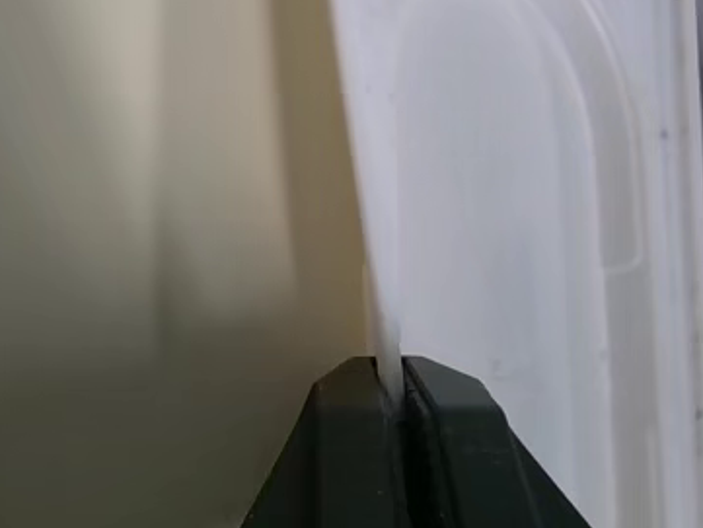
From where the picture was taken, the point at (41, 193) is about 3.0 inches away.
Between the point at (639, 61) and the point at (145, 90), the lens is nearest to the point at (145, 90).
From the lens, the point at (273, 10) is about 4.1 inches away.
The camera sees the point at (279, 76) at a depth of 4.1 inches.
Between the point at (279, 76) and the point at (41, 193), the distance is 1.5 inches.
